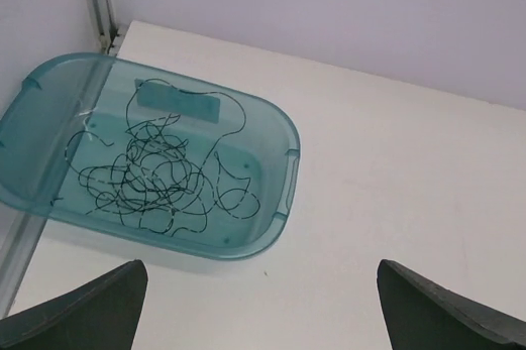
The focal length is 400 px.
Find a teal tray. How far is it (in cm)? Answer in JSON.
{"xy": [115, 146], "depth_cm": 57.9}
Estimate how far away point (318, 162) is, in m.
0.633
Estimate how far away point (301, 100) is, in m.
0.688
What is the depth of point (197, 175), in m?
0.581
